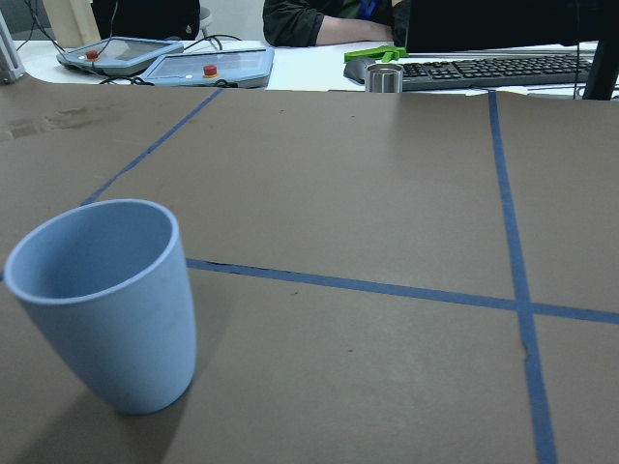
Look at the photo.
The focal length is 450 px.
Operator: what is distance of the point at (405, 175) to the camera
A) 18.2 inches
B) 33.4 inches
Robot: A) 18.2 inches
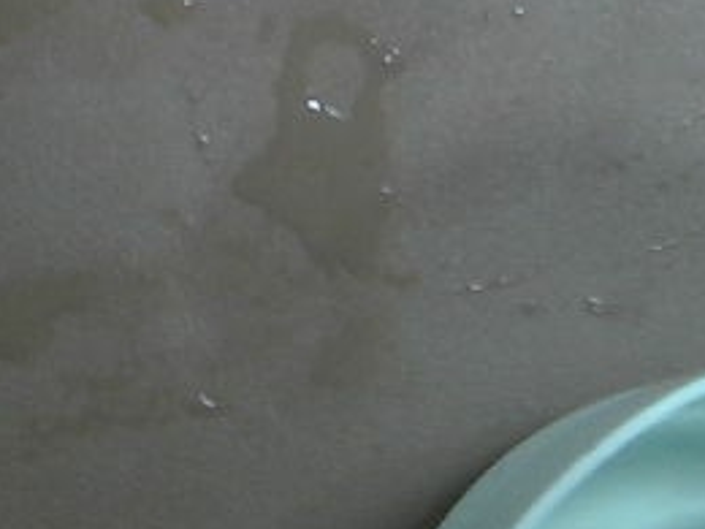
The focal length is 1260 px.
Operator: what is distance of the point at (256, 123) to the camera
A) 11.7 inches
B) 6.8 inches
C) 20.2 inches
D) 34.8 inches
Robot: B) 6.8 inches
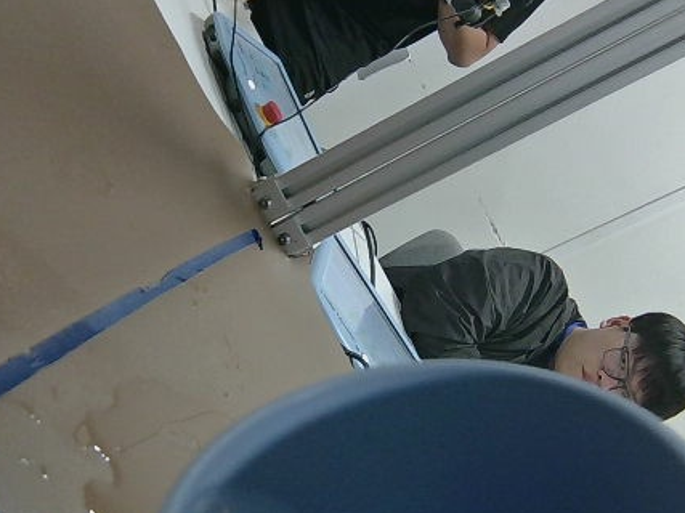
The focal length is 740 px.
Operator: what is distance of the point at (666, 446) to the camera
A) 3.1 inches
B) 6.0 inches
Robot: B) 6.0 inches
